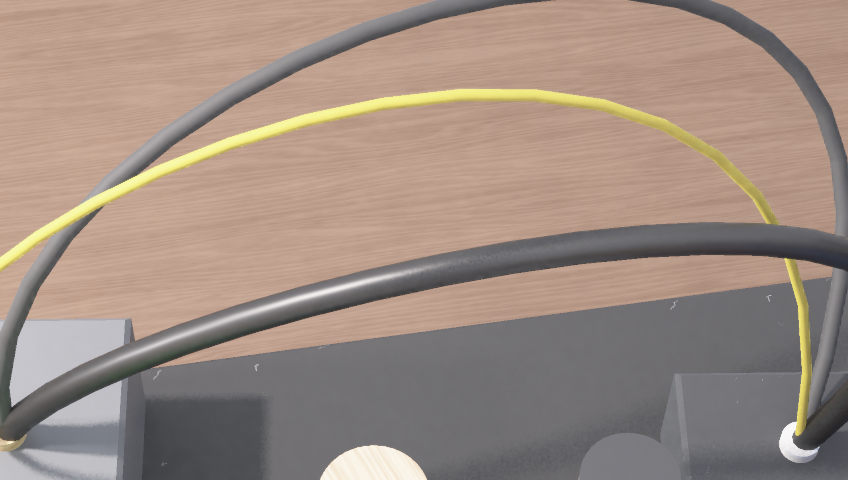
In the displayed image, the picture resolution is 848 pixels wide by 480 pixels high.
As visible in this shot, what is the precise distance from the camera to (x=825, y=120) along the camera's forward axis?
78.8cm

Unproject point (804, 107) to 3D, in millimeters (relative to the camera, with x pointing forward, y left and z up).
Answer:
(1821, -314, 109)

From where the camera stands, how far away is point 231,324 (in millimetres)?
698

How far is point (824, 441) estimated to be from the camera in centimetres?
79.3

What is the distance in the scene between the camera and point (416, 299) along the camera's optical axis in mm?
1710

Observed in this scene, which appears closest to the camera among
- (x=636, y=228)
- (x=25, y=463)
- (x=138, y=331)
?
(x=636, y=228)

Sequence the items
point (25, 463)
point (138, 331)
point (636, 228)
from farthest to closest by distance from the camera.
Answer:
point (138, 331) → point (25, 463) → point (636, 228)

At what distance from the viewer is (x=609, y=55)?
1.846m

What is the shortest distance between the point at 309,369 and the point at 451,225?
88.0 centimetres

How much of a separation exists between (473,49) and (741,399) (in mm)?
1060

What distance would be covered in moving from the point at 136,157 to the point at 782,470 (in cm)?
26.8

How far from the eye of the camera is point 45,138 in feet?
5.861

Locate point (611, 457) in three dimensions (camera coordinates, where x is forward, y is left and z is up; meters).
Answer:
(0.656, -0.056, -0.065)

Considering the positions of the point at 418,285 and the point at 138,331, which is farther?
the point at 138,331

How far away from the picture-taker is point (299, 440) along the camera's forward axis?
0.856 meters

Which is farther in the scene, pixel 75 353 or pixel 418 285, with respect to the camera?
pixel 75 353

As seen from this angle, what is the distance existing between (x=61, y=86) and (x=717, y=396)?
3.602 feet

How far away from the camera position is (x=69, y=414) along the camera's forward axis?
2.570 feet

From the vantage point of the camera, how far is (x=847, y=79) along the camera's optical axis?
1.838 meters

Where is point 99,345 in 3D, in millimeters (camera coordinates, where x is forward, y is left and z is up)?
(799, 117, -38)

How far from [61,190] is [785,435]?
105.4 centimetres

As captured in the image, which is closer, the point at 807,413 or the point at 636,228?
the point at 636,228

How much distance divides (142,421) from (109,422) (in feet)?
0.216
